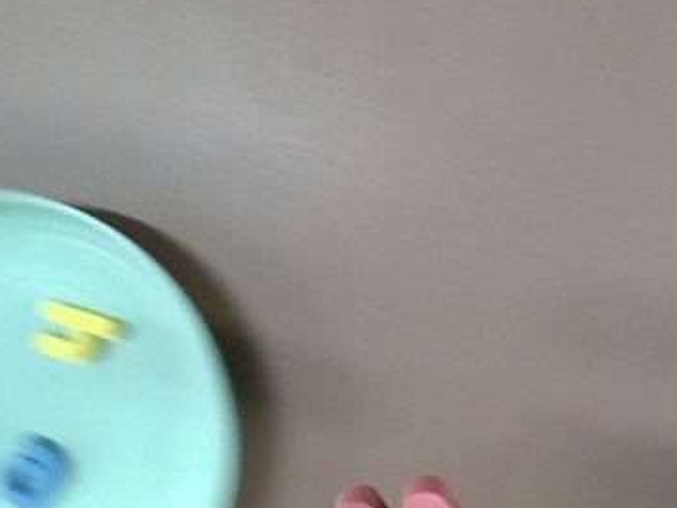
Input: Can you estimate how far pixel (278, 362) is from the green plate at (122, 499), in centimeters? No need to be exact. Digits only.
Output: 10
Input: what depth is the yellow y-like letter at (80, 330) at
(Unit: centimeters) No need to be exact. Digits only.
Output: 34
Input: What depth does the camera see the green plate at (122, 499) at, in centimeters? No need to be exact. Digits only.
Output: 34
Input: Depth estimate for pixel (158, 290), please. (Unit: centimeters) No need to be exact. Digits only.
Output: 33
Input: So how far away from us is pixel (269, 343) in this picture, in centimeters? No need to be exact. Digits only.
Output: 33
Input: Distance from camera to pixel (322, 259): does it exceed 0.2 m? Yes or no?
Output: Yes.
